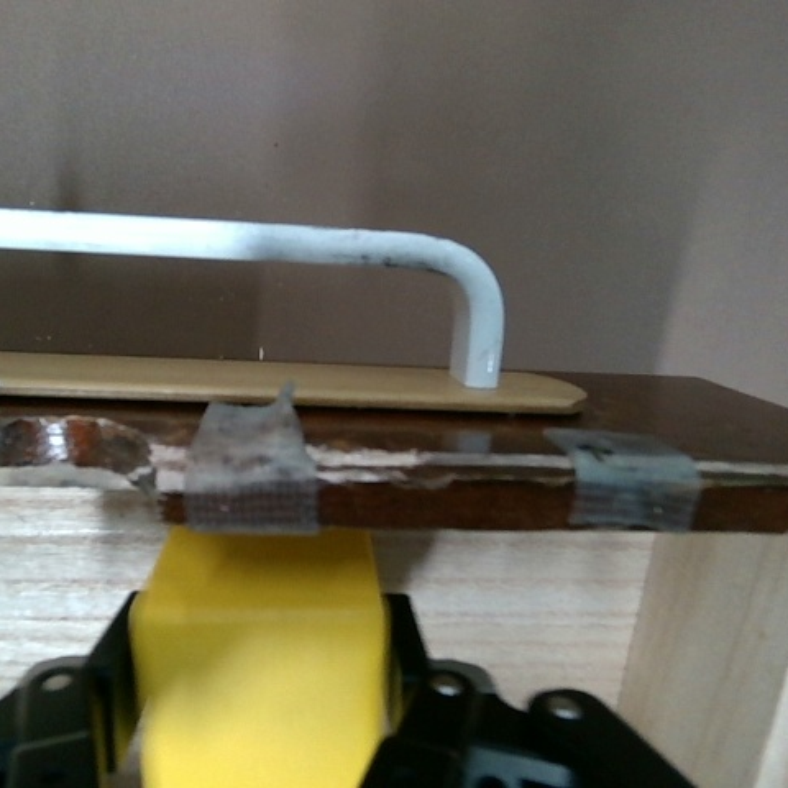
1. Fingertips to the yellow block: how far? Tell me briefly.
I'd put it at 43 millimetres.
